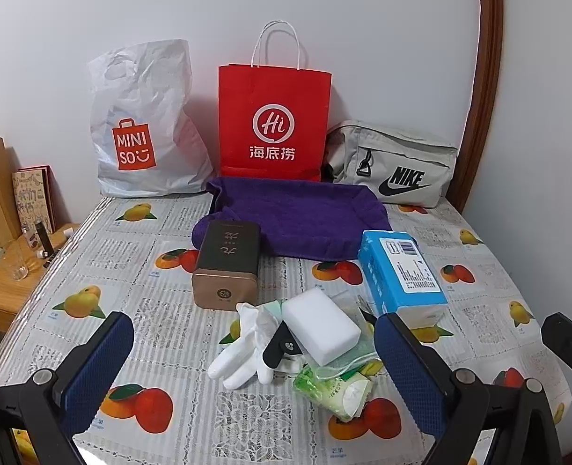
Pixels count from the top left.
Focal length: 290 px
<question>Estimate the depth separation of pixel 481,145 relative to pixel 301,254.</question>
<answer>24.5cm</answer>
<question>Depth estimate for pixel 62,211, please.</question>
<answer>72.0cm</answer>
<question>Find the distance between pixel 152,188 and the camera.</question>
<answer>53.8cm</answer>
